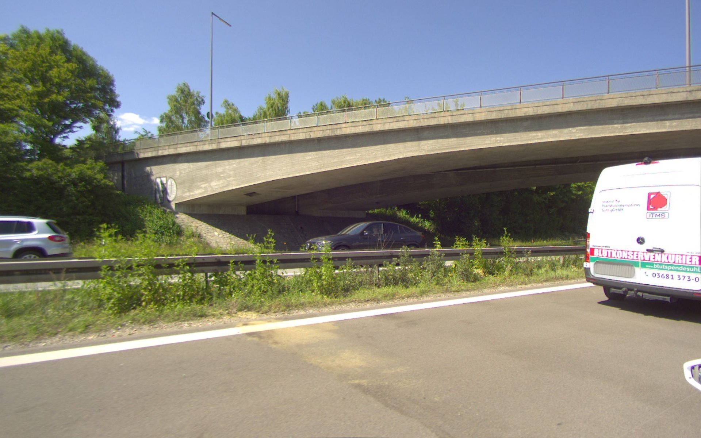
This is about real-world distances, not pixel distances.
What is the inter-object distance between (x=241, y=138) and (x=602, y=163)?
27.2m

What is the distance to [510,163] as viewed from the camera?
29437 millimetres

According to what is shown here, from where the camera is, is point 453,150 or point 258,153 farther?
point 258,153

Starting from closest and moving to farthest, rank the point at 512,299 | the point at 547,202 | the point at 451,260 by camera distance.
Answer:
the point at 512,299 → the point at 451,260 → the point at 547,202

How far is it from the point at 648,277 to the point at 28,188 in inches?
1167

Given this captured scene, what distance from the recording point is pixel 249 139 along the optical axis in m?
26.0

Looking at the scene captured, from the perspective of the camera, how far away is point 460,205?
41.3 metres

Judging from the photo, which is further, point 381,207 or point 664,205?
point 381,207

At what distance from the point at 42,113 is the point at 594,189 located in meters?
32.5

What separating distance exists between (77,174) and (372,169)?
19317mm

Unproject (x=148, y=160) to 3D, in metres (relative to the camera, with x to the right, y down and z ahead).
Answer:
(-17.20, -4.93, 30.16)

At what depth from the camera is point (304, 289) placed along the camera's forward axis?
7.17m

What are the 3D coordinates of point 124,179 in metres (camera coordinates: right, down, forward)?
(-19.90, -3.57, 31.28)

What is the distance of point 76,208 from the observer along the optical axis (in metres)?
23.4

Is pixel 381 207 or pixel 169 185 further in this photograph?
pixel 381 207

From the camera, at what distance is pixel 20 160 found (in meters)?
21.6

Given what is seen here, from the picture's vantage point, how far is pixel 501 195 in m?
45.2

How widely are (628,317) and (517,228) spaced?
44211mm

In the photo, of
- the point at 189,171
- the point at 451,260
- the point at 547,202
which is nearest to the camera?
the point at 451,260

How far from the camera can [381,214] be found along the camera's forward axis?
3953 cm

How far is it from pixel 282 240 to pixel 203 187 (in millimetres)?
7279

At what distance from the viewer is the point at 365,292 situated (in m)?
6.94

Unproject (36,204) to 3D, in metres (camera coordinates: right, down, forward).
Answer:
(-19.75, -1.02, 22.43)
